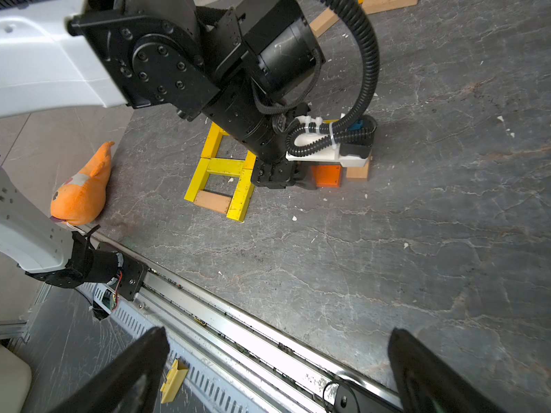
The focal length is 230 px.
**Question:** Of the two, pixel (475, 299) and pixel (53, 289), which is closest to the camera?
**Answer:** Pixel (475, 299), it seems.

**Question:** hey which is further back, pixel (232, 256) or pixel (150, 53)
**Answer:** Pixel (232, 256) is further.

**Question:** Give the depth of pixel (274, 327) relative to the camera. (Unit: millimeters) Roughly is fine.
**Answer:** I'd say 334 mm.

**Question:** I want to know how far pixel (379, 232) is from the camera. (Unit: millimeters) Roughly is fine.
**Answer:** 305 mm.

